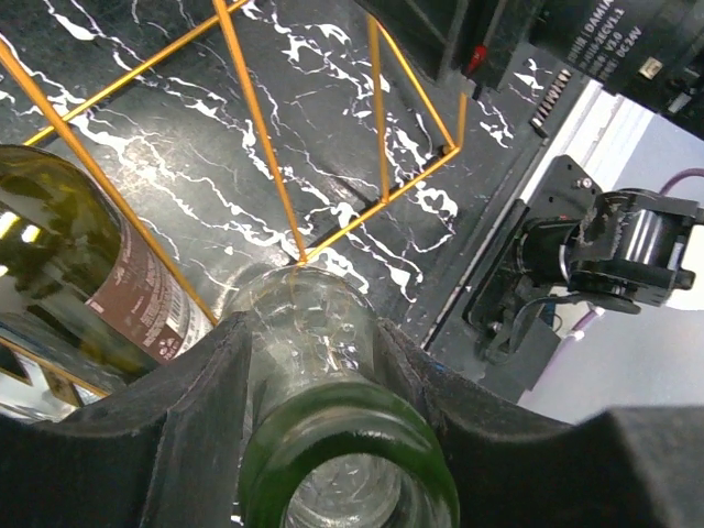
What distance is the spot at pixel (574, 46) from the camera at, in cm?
17.0
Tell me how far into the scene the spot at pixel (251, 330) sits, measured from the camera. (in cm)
12.8
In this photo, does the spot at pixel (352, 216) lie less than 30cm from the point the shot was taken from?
No
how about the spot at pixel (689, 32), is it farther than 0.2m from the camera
No
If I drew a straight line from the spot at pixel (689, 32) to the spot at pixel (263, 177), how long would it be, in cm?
28.4
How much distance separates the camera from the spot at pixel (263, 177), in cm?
37.5
